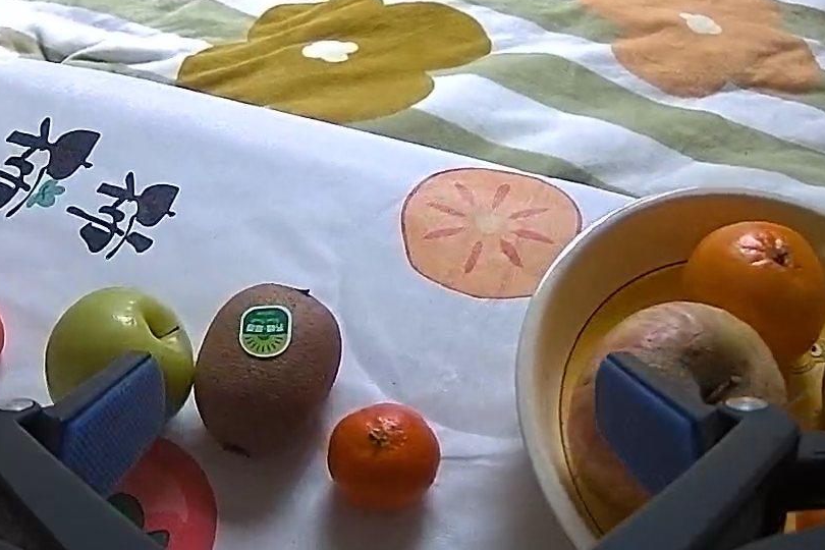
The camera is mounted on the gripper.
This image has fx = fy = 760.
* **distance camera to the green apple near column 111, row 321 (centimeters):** 24.4
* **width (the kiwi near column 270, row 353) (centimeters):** 4.7
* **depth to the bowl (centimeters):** 29.7
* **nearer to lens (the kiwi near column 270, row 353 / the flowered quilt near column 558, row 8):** kiwi
